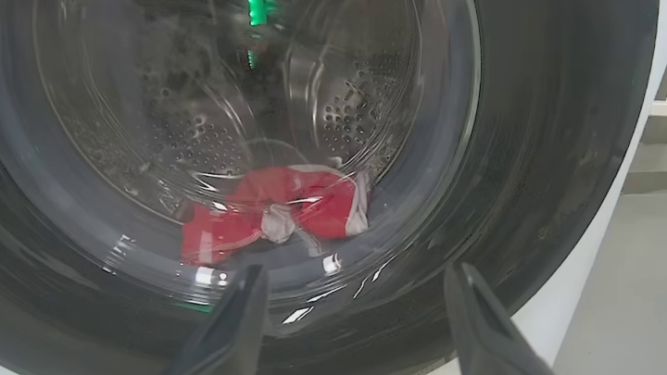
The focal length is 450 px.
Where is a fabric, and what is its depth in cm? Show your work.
Pixel: (287, 199)
Endpoints: (184, 227), (367, 190)
Size in pixels = √((367 − 184)² + (227 − 190)²) = 187 px
Physical size ≈ 15.4 cm
Distance = focal length × physical size ÷ size in pixels = 450 × 15.4 ÷ 187 = 37.1 cm
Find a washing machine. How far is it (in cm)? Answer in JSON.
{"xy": [81, 156], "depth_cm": 33.4}
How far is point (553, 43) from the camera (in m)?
0.256
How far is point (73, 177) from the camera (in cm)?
31.5
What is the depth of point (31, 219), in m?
0.285
